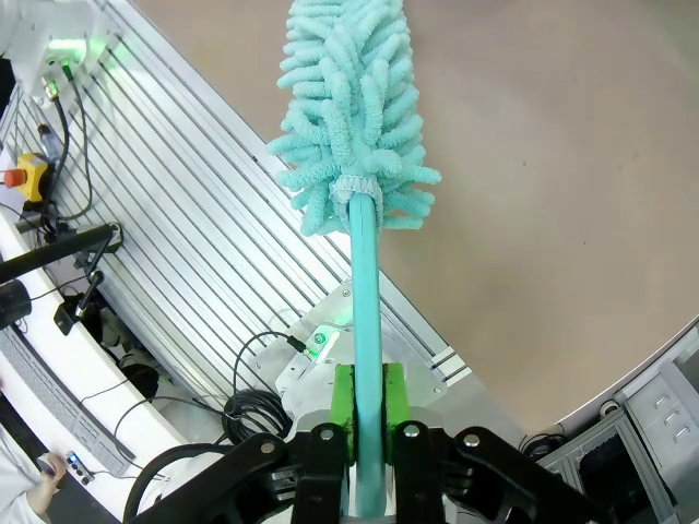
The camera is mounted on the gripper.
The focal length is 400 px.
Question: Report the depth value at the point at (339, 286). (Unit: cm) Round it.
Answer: 58 centimeters

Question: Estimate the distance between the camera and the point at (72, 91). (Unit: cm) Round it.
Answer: 53 centimeters

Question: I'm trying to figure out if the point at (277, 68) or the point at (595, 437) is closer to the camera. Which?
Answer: The point at (277, 68)

